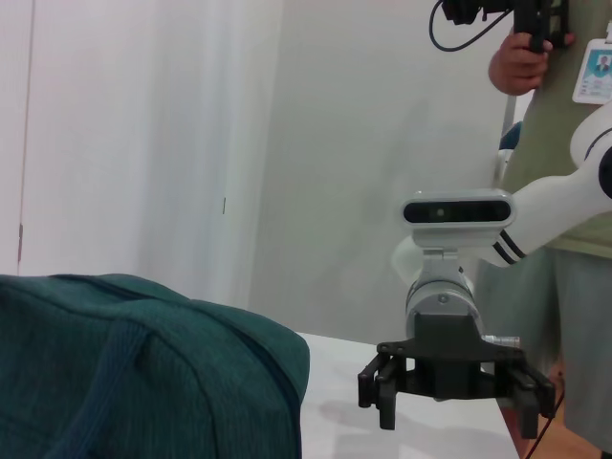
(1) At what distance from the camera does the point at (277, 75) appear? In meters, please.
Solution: About 1.701 meters
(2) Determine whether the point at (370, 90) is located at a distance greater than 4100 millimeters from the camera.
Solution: No
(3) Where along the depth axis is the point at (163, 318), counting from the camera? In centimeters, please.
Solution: About 24.3 centimeters
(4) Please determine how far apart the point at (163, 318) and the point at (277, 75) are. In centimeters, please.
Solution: About 154.0 centimeters
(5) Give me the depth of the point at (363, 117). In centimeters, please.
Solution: About 170.9 centimeters
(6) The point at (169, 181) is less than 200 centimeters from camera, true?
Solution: Yes
